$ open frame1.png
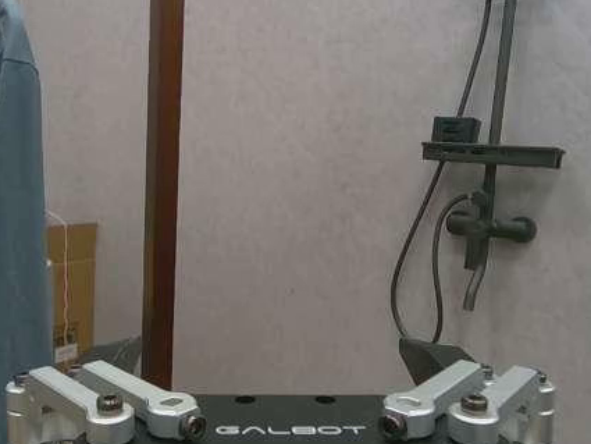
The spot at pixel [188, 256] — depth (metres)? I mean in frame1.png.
1.85
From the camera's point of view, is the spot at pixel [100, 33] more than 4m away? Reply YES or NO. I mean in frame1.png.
NO
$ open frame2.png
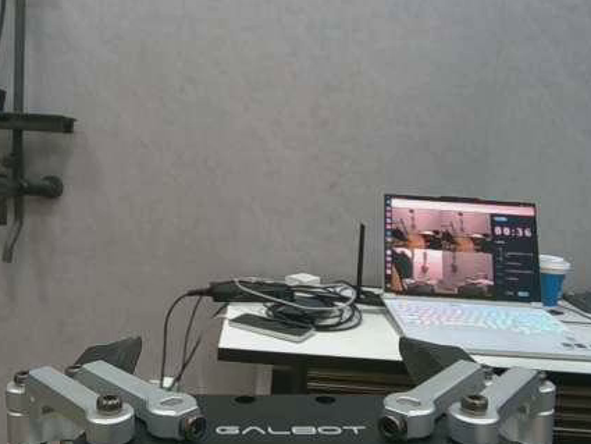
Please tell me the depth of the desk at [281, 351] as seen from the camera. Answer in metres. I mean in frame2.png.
0.93
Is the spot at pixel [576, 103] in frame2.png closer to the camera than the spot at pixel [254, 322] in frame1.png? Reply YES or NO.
YES
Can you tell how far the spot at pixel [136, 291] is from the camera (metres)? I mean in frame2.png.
1.43
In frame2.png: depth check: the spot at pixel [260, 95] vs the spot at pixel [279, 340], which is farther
spot at pixel [260, 95]
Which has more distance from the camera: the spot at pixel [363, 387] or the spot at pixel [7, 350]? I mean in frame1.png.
spot at pixel [363, 387]
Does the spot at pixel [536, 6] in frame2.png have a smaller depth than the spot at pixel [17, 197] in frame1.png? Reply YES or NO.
NO
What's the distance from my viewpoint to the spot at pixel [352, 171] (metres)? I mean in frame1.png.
1.51
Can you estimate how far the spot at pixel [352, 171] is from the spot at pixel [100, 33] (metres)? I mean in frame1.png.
1.19
